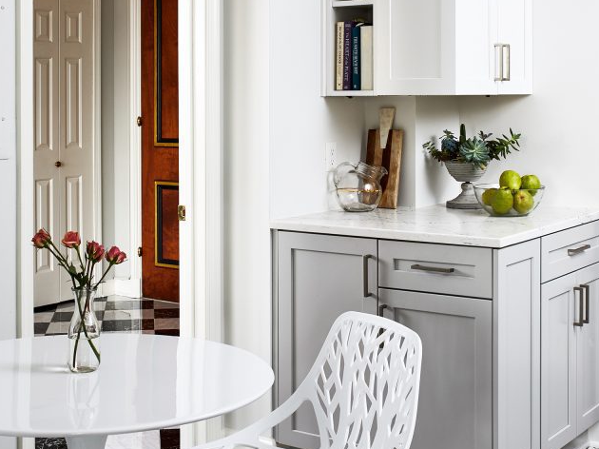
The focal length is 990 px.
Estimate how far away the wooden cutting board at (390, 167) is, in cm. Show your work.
Endpoints: (393, 127), (388, 209)
True size ≈ 34.0 cm
Size in the image = sqrt((393 - 388)^2 + (209 - 127)^2) = 82 px
Depth = focal length * true size / size in the image = 990 * 34.0 / 82 = 410.5 cm
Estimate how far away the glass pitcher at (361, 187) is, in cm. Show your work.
Endpoints: (331, 174), (385, 174)
True size ≈ 21.5 cm
Size in the image = 385 - 331 = 54 px
Depth = focal length * true size / size in the image = 990 * 21.5 / 54 = 394.2 cm
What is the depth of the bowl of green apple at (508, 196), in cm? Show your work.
Endpoints: (473, 189), (543, 189)
True size ≈ 26.3 cm
Size in the image = 543 - 473 = 70 px
Depth = focal length * true size / size in the image = 990 * 26.3 / 70 = 372.0 cm
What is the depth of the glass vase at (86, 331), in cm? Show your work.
Endpoints: (84, 288), (84, 373)
True size ≈ 20.3 cm
Size in the image = 373 - 288 = 85 px
Depth = focal length * true size / size in the image = 990 * 20.3 / 85 = 236.4 cm
